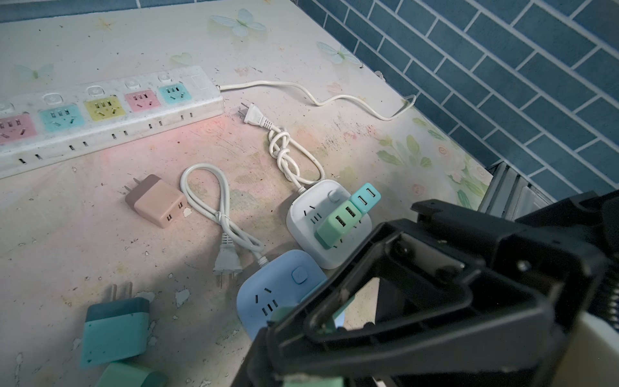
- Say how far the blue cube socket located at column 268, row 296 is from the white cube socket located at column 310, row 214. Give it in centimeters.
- Approximately 10.4 cm
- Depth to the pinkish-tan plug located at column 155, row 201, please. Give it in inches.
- Approximately 9.3 in
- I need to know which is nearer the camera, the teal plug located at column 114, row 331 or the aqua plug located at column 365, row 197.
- The teal plug
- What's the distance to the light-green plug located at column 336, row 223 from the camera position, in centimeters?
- Approximately 23.0 cm
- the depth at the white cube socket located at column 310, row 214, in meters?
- Approximately 0.276 m
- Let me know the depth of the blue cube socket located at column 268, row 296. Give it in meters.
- Approximately 0.220 m
